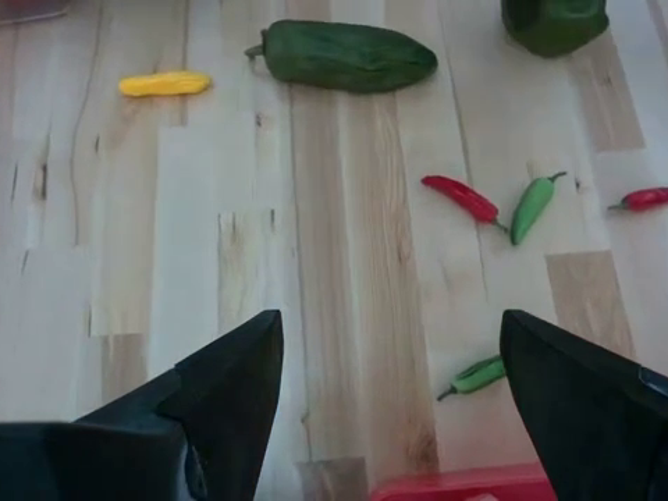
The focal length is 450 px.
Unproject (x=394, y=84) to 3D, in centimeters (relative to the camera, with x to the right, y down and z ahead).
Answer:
(4.4, -12.1, 32.9)

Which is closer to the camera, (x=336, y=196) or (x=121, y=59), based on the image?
(x=336, y=196)

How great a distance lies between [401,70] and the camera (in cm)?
32.2

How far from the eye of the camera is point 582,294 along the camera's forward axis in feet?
0.942

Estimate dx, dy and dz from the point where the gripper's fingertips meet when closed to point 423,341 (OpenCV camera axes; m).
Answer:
(0.042, 0.037, 0.174)

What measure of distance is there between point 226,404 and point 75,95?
0.354 meters

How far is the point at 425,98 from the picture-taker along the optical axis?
334 mm

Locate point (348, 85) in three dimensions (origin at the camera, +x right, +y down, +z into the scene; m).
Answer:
(0.011, -0.120, 0.329)

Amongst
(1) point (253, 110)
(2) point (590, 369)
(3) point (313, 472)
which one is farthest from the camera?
(1) point (253, 110)

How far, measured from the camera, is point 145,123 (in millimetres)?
335

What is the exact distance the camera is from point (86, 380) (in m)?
0.283

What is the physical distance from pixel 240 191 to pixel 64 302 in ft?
0.441

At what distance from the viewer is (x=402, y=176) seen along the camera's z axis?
12.44 inches

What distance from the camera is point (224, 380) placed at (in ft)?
0.235

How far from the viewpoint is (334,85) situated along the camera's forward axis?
332 millimetres

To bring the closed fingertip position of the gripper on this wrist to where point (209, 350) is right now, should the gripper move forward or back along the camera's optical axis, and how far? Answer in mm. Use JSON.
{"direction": "back", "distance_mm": 24}

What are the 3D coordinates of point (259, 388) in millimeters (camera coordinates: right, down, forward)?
(-14, 27, 88)

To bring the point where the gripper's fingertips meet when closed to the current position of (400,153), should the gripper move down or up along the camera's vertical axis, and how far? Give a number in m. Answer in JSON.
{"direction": "up", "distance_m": 0.089}

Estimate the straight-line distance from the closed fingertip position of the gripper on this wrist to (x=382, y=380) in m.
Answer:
0.179

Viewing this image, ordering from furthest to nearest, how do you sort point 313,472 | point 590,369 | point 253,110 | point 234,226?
1. point 253,110
2. point 234,226
3. point 313,472
4. point 590,369

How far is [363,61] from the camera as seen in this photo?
316 mm

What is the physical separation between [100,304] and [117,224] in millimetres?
55

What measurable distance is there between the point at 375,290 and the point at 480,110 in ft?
0.515

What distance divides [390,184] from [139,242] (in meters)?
0.175

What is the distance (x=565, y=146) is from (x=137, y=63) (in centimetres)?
32.7

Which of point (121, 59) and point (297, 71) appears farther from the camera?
point (121, 59)
